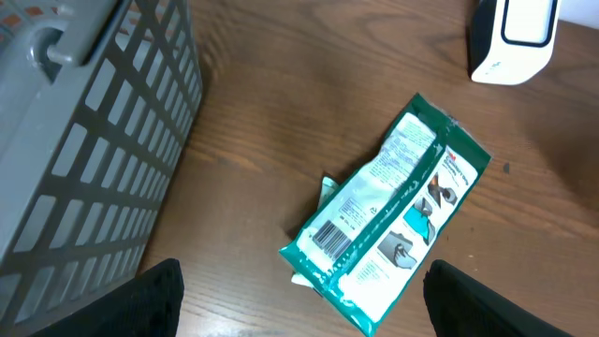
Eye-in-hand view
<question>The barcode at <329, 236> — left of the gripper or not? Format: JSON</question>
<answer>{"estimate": false}</answer>
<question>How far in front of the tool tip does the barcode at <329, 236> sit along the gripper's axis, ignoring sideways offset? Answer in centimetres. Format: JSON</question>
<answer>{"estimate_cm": 20.6}</answer>
